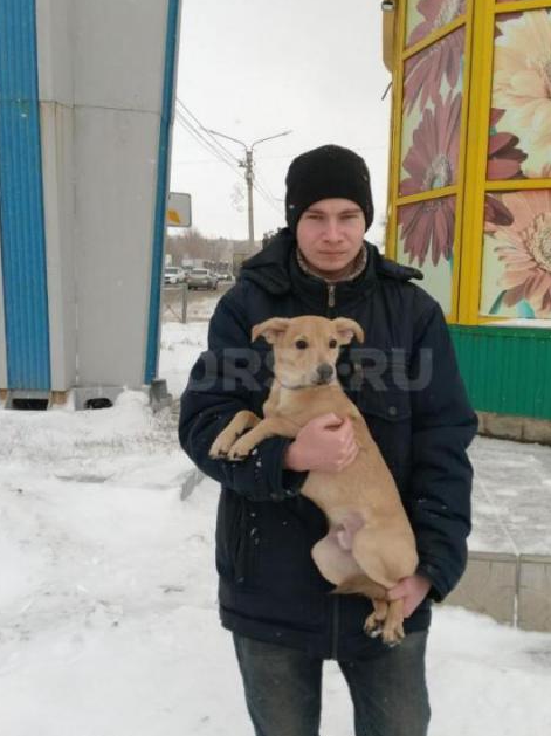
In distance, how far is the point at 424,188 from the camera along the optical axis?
279 inches

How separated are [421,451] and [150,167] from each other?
6612 millimetres

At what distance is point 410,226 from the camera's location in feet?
24.2

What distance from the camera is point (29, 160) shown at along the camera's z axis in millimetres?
7287

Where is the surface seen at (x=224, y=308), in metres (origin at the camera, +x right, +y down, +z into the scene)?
(-0.15, -0.17, 1.95)

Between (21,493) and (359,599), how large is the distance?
11.9ft

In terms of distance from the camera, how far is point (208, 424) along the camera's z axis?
73.3 inches

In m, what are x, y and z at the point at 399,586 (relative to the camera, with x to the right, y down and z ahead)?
(0.33, 0.58, 1.76)

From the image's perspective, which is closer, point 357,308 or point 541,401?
point 357,308

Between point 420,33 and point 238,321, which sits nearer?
point 238,321

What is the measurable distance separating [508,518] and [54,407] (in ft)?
17.5

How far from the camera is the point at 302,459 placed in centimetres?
170

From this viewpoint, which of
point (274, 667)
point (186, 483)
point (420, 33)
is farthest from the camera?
point (420, 33)

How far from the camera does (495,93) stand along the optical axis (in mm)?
6082

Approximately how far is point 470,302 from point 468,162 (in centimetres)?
132

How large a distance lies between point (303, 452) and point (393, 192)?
663cm

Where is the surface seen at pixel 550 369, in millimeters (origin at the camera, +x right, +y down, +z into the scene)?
(2512, 11, 5957)

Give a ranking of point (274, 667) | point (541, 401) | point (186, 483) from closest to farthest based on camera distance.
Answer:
point (274, 667) → point (186, 483) → point (541, 401)

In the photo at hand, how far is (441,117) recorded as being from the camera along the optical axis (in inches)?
264

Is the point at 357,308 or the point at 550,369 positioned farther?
the point at 550,369

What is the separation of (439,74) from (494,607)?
5386 mm

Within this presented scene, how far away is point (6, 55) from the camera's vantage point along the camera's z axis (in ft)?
23.4

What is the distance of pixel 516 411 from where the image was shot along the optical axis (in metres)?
6.17
